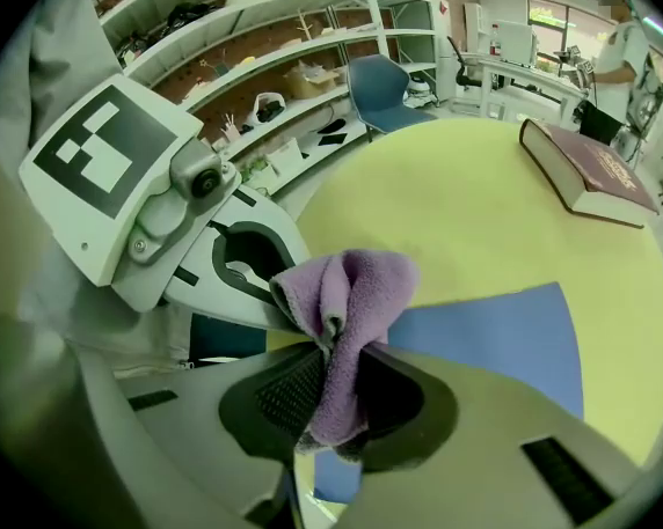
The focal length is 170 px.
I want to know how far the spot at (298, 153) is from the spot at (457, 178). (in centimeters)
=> 143.0 cm
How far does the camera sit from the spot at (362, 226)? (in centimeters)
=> 17.4 cm
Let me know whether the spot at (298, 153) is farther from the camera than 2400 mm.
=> nope
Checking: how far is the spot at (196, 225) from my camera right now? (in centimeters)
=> 8.9 cm
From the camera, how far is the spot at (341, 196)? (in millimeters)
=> 204 mm
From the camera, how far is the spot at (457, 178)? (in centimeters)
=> 16.1 cm
